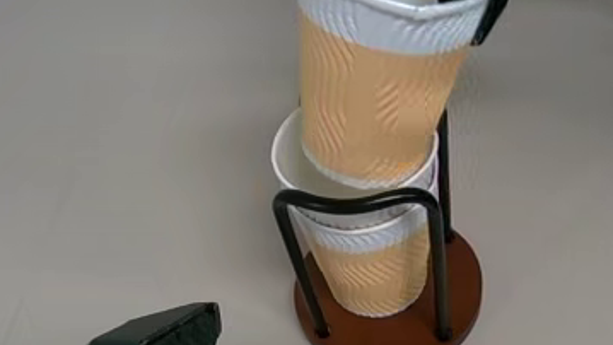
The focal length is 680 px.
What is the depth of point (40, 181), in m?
0.457
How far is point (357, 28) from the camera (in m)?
0.216
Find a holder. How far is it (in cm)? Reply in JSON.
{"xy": [410, 340], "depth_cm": 34.8}
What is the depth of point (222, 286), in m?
0.389
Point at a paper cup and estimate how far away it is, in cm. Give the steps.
Pixel: (383, 48)
Opposite edges: (301, 53), (466, 48)
Span in the image = sqrt((466 - 301)^2 + (53 - 48)^2) = 165 px
Physical span: about 5.8 cm
Distance = focal length * physical span / span in the image = 680 * 5.8 / 165 = 23.9 cm
